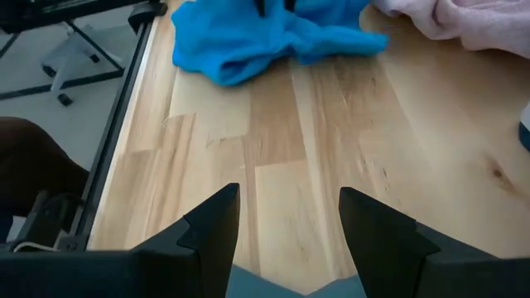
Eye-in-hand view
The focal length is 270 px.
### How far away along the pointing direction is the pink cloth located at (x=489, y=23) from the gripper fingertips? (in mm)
115 millimetres

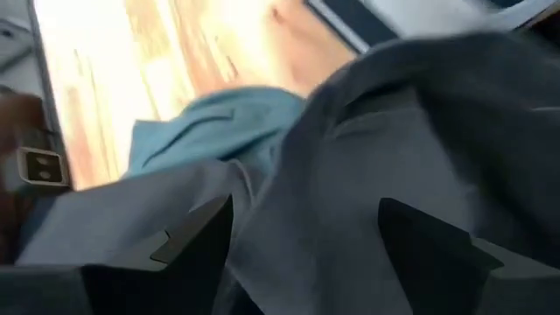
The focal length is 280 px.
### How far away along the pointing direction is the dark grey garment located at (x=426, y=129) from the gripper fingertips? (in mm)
44 millimetres

